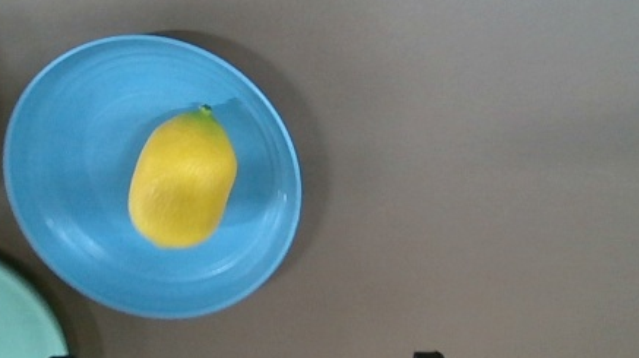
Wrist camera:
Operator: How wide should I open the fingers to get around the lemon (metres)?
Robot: 0.058
